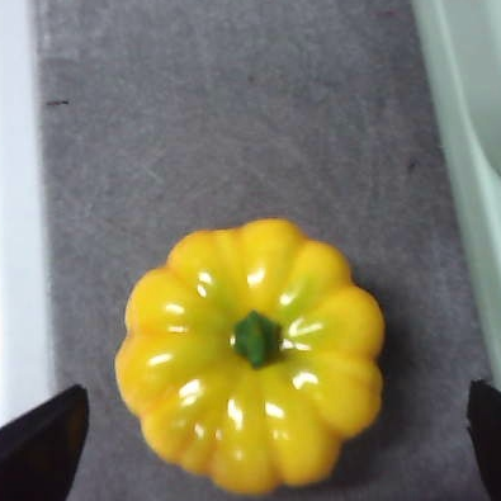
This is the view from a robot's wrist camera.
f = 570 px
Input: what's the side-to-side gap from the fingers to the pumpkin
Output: Left: 0.8 centimeters.
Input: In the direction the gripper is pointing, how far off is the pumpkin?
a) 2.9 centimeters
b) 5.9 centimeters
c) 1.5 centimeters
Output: a
